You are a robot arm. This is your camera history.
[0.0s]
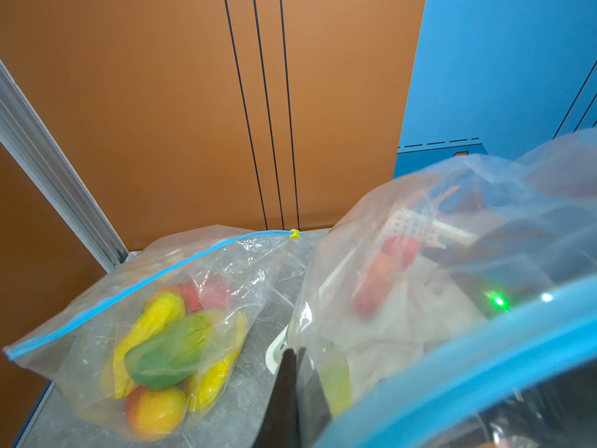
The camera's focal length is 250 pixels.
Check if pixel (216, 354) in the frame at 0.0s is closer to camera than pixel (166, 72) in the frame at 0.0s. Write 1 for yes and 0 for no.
1
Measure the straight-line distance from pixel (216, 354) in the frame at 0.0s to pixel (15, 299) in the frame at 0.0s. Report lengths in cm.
Straight line: 33.7 centimetres.
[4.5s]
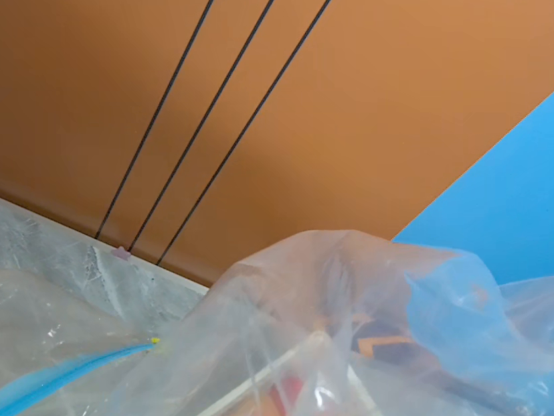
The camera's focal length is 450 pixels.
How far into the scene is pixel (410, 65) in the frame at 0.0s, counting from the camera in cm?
39.6 centimetres from the camera.
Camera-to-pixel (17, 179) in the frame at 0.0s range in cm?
Somewhere near 38.9 centimetres.
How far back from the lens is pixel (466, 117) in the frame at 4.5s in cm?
40.3 centimetres, roughly.
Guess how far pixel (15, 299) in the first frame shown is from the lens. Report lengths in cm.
Roughly 37.3 centimetres from the viewpoint.
